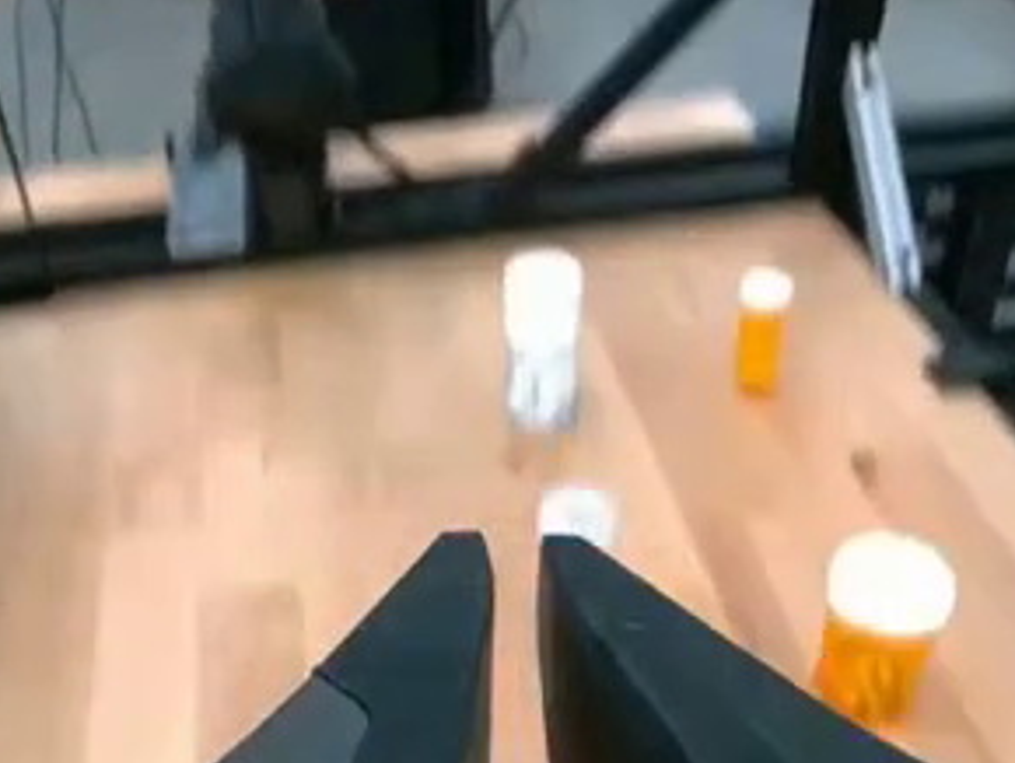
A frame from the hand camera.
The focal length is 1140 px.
Ignoring the half of the frame that the white cap near x=887, y=568 is in, which half remains to look at, left or right?
Answer:
left
Would a small pan to the right move the small orange bottle near x=764, y=292 closer to the edge of the picture?
Answer:
no
